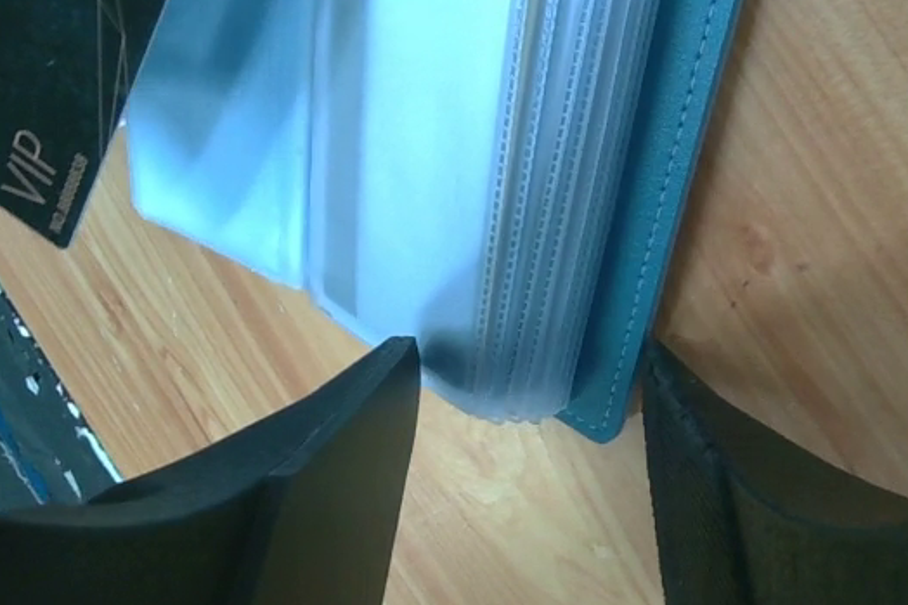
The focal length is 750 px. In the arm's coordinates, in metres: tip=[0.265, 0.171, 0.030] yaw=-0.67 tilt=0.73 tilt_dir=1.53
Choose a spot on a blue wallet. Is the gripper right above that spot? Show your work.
Blue wallet: pixel (420, 106)
Spot straight below the gripper: (522, 355)
Offset right in the image ~ -0.015 m
Offset up in the image ~ 0.049 m
Image right, in the arm's axes = (cos(yaw), sin(yaw)) = (cos(-0.67), sin(-0.67)) = (0.784, -0.621)
Image up, in the arm's axes = (-sin(yaw), cos(yaw)) = (0.621, 0.784)
Move = offset right * image right + offset up * image up = -0.015 * (0.784, -0.621) + 0.049 * (0.621, 0.784) = (0.019, 0.048) m
Goal = tip + move = (0.265, 0.171) + (0.019, 0.048) = (0.284, 0.219) m
Distance to move = sqrt(0.019**2 + 0.048**2) = 0.052 m
Lined up (within 0.02 m)? 0.052 >= 0.02, so no
